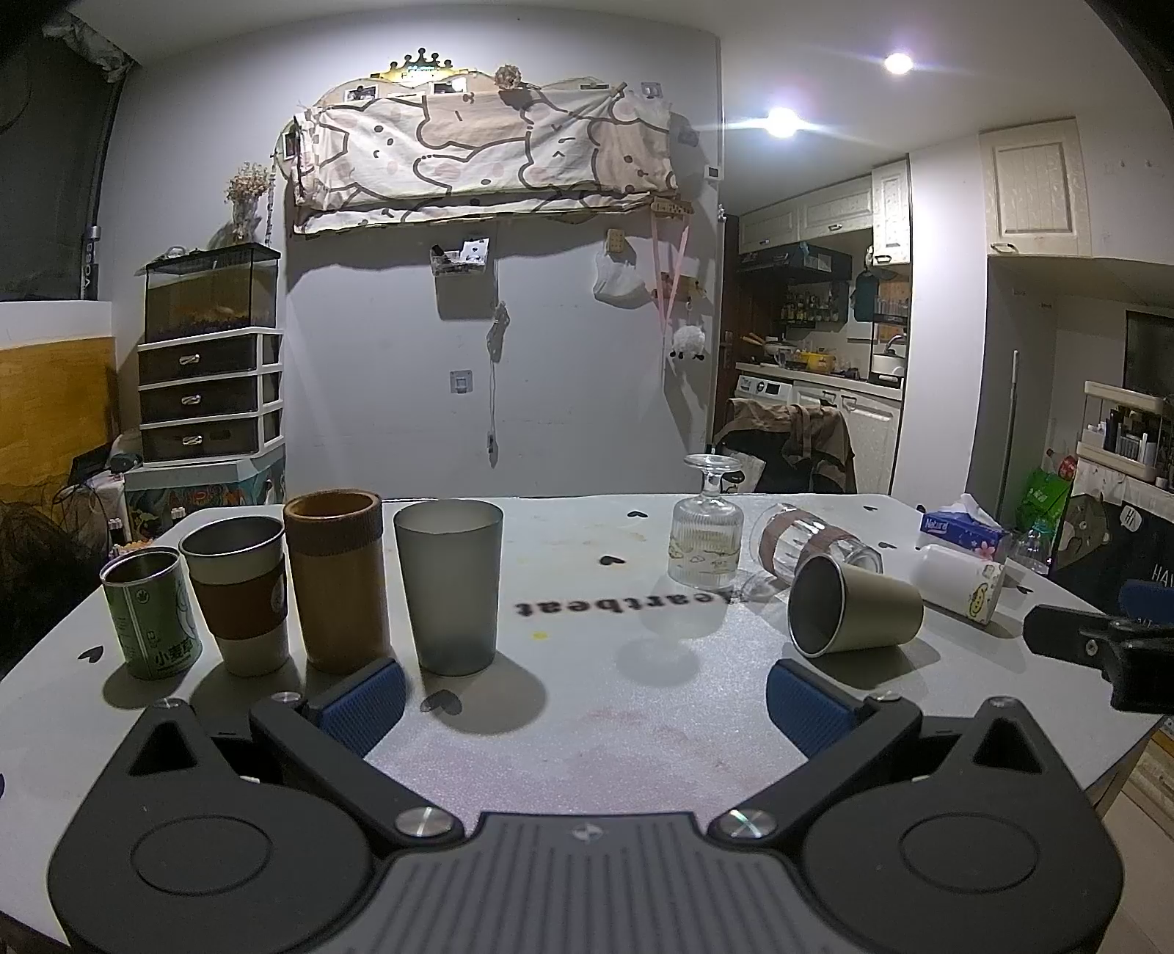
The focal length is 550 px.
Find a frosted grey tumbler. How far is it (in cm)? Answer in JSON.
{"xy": [450, 541], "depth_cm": 33.7}
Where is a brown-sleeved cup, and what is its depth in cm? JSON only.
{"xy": [332, 528], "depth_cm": 32.7}
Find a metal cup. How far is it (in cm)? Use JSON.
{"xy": [144, 588], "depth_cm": 29.6}
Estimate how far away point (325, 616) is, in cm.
34.6
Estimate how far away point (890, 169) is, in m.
1.701
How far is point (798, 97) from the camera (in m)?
1.384
